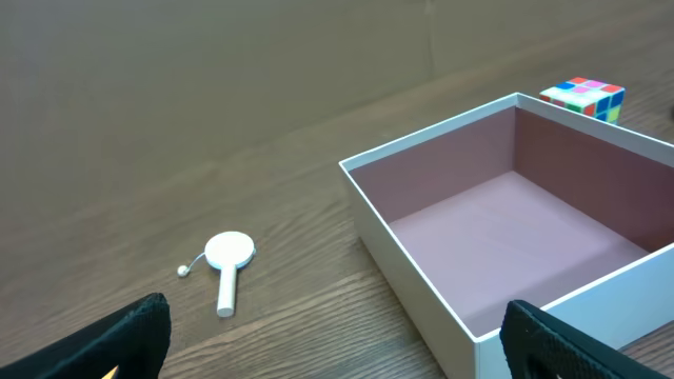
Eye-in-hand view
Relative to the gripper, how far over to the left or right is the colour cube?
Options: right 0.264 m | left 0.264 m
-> right 0.264 m
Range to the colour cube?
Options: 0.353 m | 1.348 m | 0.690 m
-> 0.353 m
